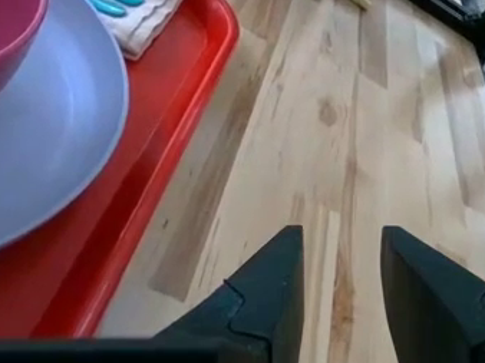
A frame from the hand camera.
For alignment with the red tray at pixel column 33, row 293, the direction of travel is left.
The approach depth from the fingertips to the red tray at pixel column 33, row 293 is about 7.9 cm.
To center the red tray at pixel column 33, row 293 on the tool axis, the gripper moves 13.3 cm left and 6.7 cm down.
